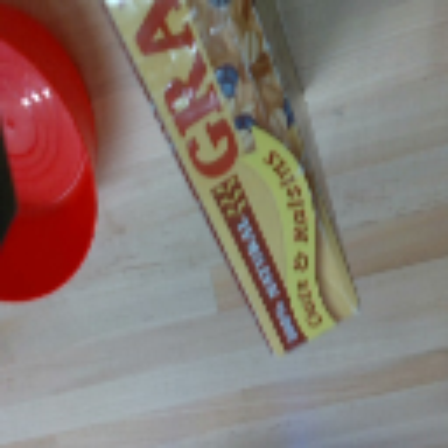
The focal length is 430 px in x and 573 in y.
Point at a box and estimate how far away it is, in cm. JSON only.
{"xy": [211, 71], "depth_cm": 11.6}
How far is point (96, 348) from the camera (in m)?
0.351
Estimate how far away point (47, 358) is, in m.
0.355
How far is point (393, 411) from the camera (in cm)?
39.8
